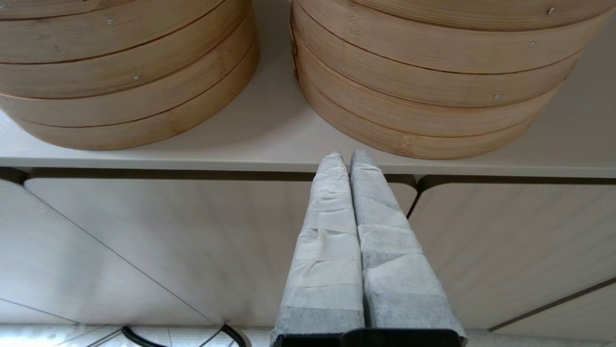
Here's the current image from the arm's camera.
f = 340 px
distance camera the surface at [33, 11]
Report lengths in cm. 16.8 centimetres
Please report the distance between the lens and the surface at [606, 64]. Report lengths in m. 0.308 metres
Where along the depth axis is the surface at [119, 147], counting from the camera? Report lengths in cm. 26.0 centimetres
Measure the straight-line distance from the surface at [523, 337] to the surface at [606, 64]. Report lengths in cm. 77.8 centimetres
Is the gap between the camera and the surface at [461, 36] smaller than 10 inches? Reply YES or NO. YES
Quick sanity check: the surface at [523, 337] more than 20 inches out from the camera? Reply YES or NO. YES
